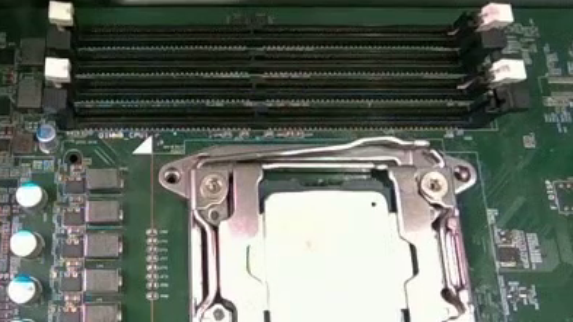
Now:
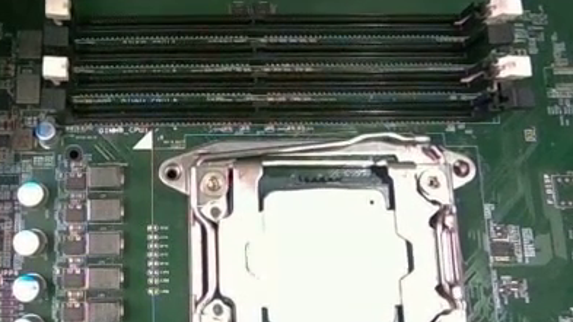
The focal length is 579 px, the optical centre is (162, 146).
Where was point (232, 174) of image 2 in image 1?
[232, 176]
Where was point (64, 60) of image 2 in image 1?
[66, 62]
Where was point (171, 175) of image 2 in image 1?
[170, 179]
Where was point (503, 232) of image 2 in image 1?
[508, 237]
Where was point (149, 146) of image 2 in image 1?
[149, 151]
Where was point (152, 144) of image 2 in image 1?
[152, 149]
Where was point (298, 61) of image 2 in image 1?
[295, 69]
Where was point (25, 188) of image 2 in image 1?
[24, 189]
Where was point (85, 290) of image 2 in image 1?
[82, 294]
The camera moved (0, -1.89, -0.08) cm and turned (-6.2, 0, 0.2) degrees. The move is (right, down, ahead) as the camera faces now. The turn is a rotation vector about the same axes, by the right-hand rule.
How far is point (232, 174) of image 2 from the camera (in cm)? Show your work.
Match in image 1: (232, 176)
Lens distortion: small
Without the rotation = (232, 176) rotated by (6.2, 0, -0.2) degrees = (232, 113)
Disparity in y = 113 - 174 = -61 px
Pixels from centre = 113 - 146 = -33 px
Depth = (focal length * move down - pixels from centre * move ahead) / disparity = (579 * (-1.89) - (-33) * (-0.08)) / (-61) = (-1094.31 - 2.64) / (-61) = -1096.95 / (-61) = 18.0 cm
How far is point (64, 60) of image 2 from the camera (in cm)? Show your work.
Match in image 1: (66, 62)
Lens distortion: small
Without the rotation = (66, 62) rotated by (6.2, 0, -0.2) degrees = (63, -3)
Disparity in y = -3 - 60 = -63 px
Pixels from centre = -3 - 146 = -149 px
Depth = (focal length * move down - pixels from centre * move ahead) / disparity = (579 * (-1.89) - (-149) * (-0.08)) / (-63) = (-1094.31 - 11.92) / (-63) = -1106.23 / (-63) = 17.6 cm
